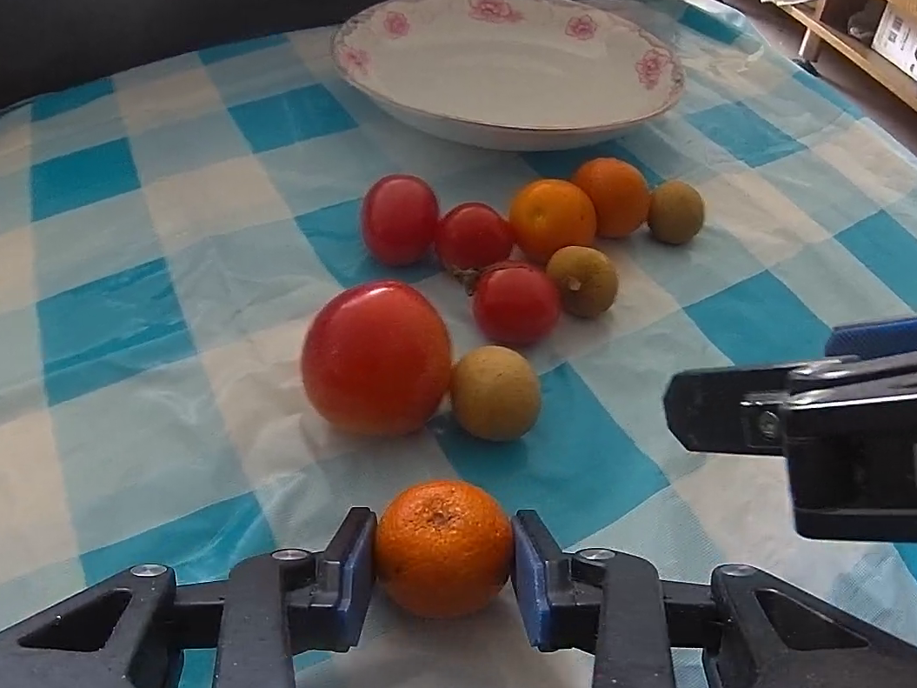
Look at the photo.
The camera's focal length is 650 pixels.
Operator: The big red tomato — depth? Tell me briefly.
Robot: Around 0.168 metres.
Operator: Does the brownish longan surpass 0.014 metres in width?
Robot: Yep
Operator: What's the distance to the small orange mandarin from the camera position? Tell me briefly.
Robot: The depth is 0.131 metres.
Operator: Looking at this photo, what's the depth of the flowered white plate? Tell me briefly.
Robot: 0.304 metres from the camera.
